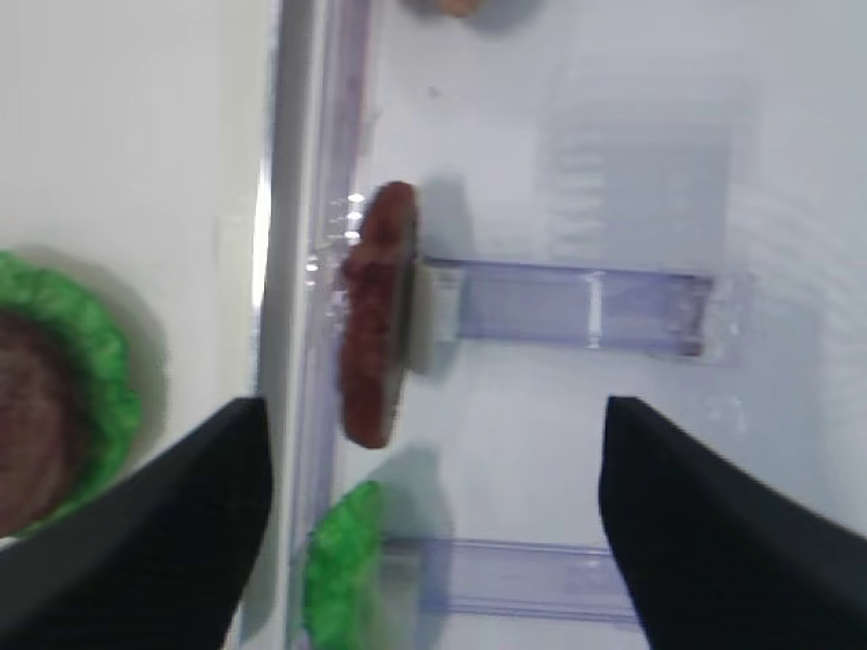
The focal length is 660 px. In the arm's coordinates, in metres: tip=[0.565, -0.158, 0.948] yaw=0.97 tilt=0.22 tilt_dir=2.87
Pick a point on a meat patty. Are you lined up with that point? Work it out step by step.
Meat patty: at (44, 420)
Where the gripper would land: (457, 317)
Gap right in the image: about -0.154 m
Gap up in the image: about -0.041 m
Image right, in the arm's axes = (cos(yaw), sin(yaw)) = (cos(0.97), sin(0.97)) = (0.565, 0.825)
Image up, in the arm's axes = (-sin(yaw), cos(yaw)) = (-0.825, 0.565)
Move = gap right * image right + gap up * image up = -0.154 * (0.565, 0.825) + (-0.041) * (-0.825, 0.565) = (-0.053, -0.150) m
Goal = tip + move = (0.565, -0.158) + (-0.053, -0.150) = (0.512, -0.308) m
Length of the move = sqrt((-0.053)^2 + (-0.150)^2) = 0.159 m
Lined up (within 0.02 m)? 0.159 >= 0.02, so no
